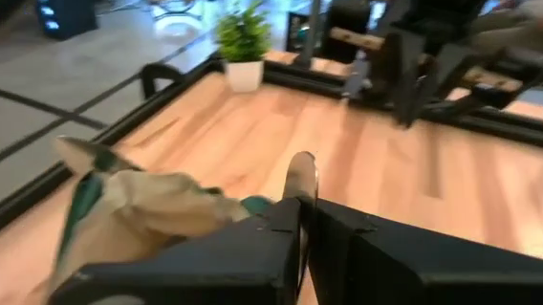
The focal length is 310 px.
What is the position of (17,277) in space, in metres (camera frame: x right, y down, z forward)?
(-0.260, 0.128, 0.312)

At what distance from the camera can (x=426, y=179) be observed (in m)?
0.467

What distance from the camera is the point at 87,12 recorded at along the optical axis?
9.962 ft

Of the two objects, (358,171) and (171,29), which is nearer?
(358,171)

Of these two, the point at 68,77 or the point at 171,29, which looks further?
the point at 171,29

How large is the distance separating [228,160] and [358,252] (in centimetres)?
41.9

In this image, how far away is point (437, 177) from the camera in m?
0.472

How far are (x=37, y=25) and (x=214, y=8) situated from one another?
6.058 feet

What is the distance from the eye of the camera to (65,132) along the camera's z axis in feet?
6.007

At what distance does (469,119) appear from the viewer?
576mm

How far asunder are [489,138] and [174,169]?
55.7cm

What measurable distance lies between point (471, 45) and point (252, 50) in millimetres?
393

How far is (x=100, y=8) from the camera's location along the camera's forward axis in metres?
3.526

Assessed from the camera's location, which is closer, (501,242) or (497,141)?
(501,242)

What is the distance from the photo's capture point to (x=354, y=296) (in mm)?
66

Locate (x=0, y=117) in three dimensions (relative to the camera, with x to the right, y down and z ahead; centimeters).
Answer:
(-168.3, -21.9, 191.1)

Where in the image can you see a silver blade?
(299,176)

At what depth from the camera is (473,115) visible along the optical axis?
0.585 meters
